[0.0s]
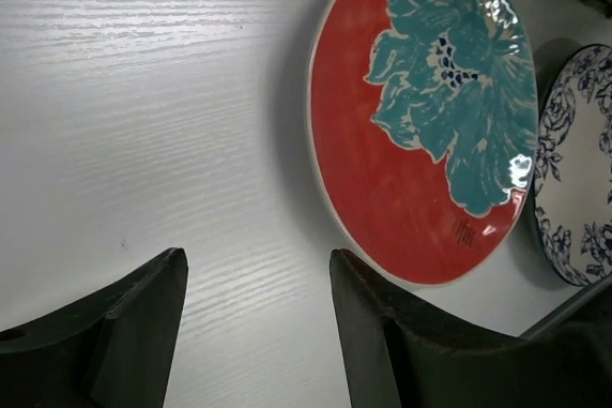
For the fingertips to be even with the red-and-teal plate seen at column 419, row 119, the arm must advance 134 mm.
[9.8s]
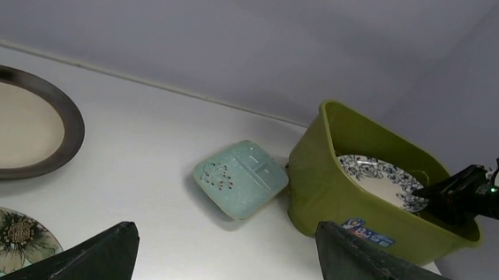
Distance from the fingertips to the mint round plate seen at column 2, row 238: 368 mm.
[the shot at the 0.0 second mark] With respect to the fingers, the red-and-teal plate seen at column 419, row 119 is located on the right.
